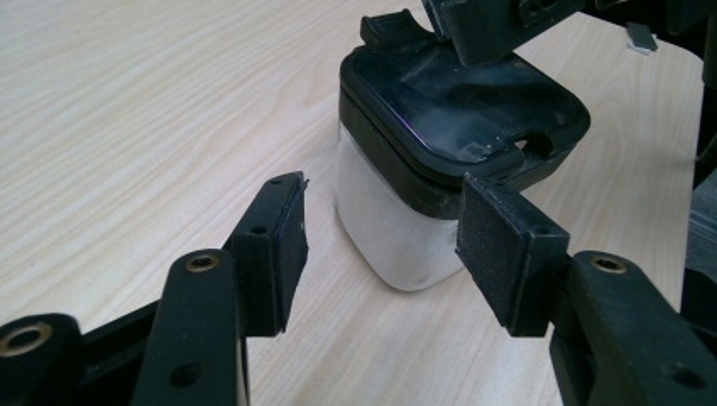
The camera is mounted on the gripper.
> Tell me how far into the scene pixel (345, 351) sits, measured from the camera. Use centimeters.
16.0 cm
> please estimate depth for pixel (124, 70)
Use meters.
0.259 m
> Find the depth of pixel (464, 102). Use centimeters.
12.7 cm
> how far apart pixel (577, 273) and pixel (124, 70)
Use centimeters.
30.1 cm
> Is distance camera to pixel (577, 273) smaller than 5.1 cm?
no
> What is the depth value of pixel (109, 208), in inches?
7.5 in
